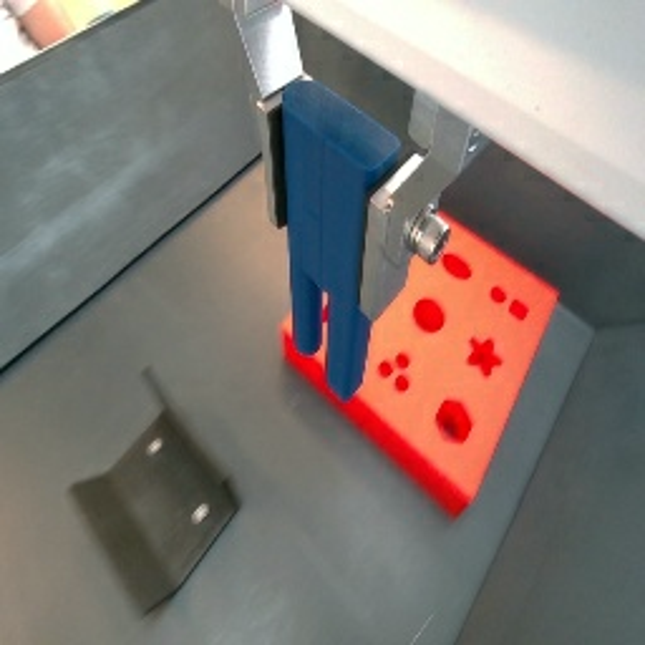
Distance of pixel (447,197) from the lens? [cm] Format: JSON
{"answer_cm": 56.2}

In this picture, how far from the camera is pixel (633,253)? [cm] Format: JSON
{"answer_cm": 43.9}

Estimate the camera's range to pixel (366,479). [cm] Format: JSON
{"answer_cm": 41.2}

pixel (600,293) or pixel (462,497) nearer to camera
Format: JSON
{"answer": "pixel (462,497)"}

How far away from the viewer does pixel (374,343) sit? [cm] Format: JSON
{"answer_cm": 42.2}

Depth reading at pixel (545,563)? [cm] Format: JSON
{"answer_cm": 34.2}

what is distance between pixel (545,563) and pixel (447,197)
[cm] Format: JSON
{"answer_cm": 36.6}

